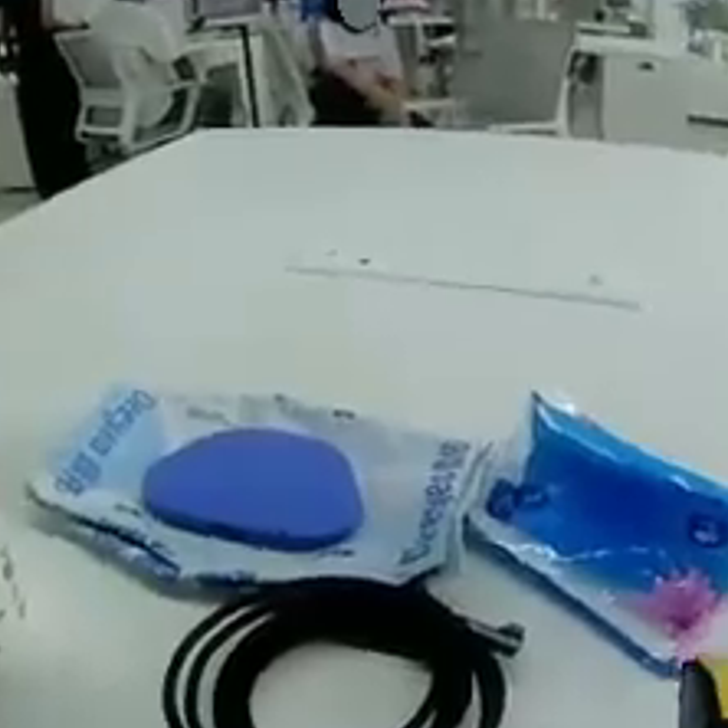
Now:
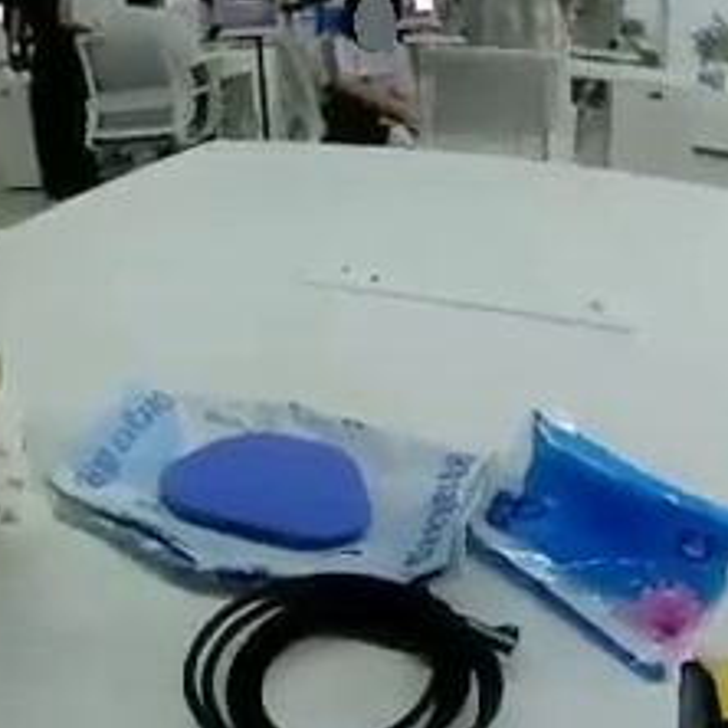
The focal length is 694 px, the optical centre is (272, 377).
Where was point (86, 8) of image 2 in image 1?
[69, 5]
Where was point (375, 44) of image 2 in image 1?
[361, 26]
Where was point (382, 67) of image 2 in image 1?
[368, 50]
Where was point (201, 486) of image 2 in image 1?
[185, 488]
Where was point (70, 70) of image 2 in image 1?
[56, 69]
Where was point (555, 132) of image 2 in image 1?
[546, 107]
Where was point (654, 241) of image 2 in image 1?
[651, 210]
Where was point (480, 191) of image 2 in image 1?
[471, 168]
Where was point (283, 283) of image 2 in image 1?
[270, 271]
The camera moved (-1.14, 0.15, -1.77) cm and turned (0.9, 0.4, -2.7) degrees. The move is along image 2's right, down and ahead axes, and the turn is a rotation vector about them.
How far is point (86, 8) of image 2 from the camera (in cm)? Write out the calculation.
Same point in image 1: (69, 5)
Lens distortion: too large to triangulate
Depth by eye ≈ 323.1 cm
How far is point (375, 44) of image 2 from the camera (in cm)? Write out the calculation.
Same point in image 1: (361, 26)
Lens distortion: too large to triangulate
Depth by eye ≈ 244.1 cm
